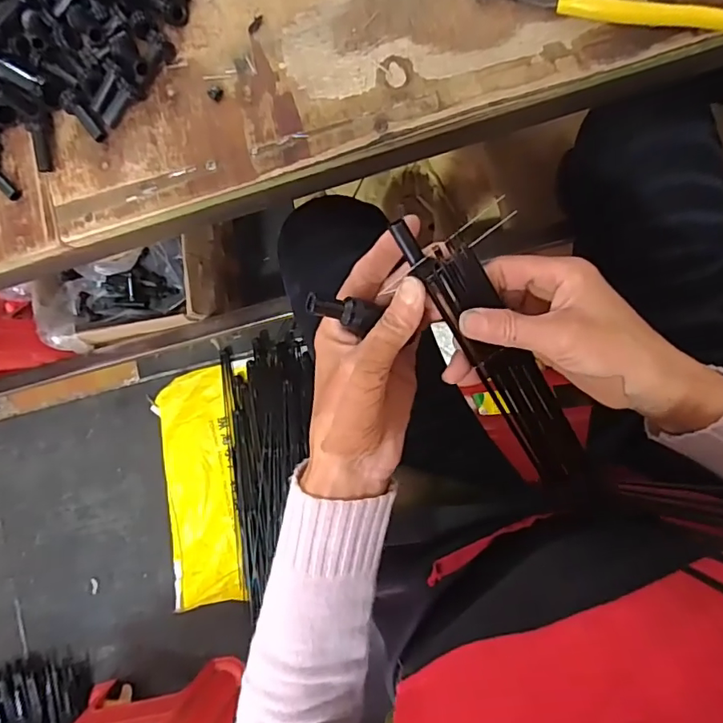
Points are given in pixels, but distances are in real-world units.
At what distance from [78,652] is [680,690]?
4.538 ft

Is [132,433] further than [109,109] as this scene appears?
Yes

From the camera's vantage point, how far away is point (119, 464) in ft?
3.990

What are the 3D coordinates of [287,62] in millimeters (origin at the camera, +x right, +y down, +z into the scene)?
(-52, -215, 370)

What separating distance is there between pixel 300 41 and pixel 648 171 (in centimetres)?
27.0

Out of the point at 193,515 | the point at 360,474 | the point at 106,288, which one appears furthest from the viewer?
the point at 193,515

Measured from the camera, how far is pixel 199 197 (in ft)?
1.263

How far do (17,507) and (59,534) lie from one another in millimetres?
118

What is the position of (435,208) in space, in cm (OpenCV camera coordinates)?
(15.1, -30.8, 101.6)

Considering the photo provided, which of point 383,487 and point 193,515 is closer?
point 383,487

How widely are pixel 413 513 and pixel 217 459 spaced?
82.3cm

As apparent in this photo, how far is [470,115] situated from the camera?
34.5 cm

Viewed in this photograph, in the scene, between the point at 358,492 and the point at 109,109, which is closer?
the point at 358,492

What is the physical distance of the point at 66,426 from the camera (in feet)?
4.111

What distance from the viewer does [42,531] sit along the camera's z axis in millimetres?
1262

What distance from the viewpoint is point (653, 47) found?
1.023 ft

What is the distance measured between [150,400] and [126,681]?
0.624 meters

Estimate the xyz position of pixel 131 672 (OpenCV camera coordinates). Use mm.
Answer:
(-507, 690, 1199)

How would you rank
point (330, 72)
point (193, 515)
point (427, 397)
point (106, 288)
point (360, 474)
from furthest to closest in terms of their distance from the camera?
point (193, 515) → point (106, 288) → point (427, 397) → point (330, 72) → point (360, 474)

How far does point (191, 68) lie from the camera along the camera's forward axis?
1.268 ft

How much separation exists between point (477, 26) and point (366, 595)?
386 mm

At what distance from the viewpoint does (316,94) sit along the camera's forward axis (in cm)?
36.4

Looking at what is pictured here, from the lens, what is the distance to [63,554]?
4.119 feet
